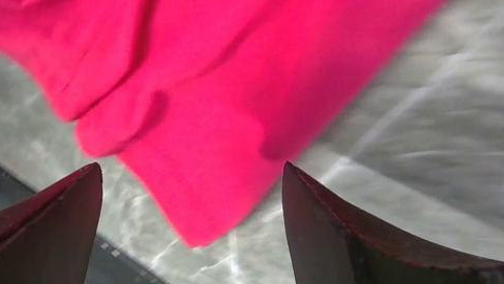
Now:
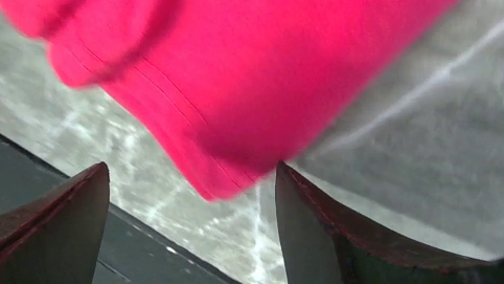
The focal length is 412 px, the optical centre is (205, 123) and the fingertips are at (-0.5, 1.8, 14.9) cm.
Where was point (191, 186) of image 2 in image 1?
[179, 234]
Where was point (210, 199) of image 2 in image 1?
[197, 250]
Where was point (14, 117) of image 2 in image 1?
[47, 179]
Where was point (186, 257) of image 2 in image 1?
out of view
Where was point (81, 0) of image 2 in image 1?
[103, 101]
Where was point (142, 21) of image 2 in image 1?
[141, 117]
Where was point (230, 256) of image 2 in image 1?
out of view
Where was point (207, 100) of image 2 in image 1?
[188, 170]
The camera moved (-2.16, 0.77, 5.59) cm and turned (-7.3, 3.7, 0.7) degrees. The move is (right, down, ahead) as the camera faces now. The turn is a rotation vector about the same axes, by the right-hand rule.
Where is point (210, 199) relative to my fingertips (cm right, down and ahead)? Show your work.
Match in image 1: (197, 250)
Lens distortion: small
With the camera's turn undone = (197, 250) rotated by (7.3, -3.7, -0.7) degrees = (172, 195)
Disparity in x = 172 - 210 = -38 px
Pixels from centre = 172 - 205 = -33 px
Depth = (focal length * move right - pixels from centre * move ahead) / disparity = (412 * (-2.16) - (-33) * 5.59) / (-38) = (-889.92 - (-184.47)) / (-38) = -705.45 / (-38) = 18.6 cm
Right of the camera = (x - centre x) * depth / focal length = (210 - 205) * 18.6 / 412 = 0.2 cm
Down from the camera = (y - centre y) * depth / focal length = (199 - 123) * 18.6 / 412 = 3.4 cm
From the fingertips = (right, down, depth) - fingertips = (0.2, 3.4, 18.6) - (-0.5, 1.8, 14.9) = (0.7, 1.6, 3.7) cm
Between the fingers? no
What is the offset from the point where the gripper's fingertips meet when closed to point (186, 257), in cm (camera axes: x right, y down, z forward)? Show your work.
Match in image 1: out of view, so can't triangulate
Estimated depth: about 23.7 cm
Right of the camera = (x - centre x) * depth / focal length = (186 - 205) * 23.7 / 412 = -1.1 cm
Down from the camera = (y - centre y) * depth / focal length = (257 - 123) * 23.7 / 412 = 7.7 cm
From the fingertips = (right, down, depth) - fingertips = (-1.1, 7.7, 23.7) - (-0.5, 1.8, 14.9) = (-0.6, 5.9, 8.8) cm
Between the fingers? no
